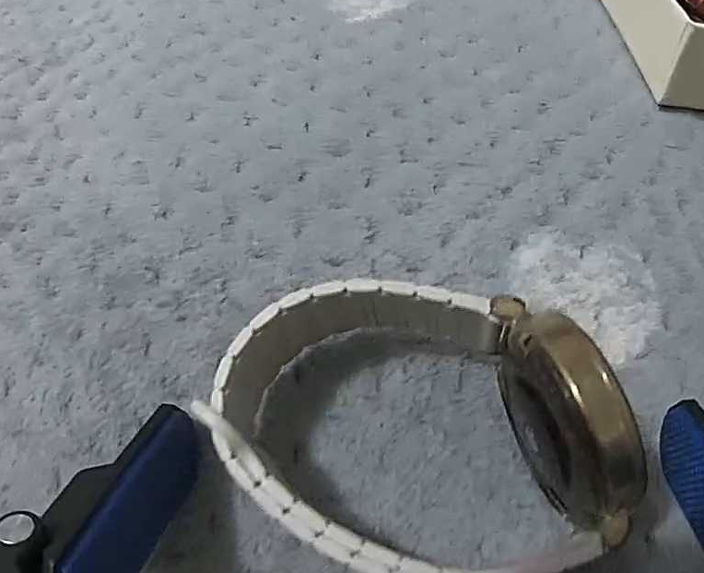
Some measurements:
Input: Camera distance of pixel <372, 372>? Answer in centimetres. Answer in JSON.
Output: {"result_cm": 12.3}
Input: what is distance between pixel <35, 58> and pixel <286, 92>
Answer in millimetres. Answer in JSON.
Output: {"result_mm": 109}
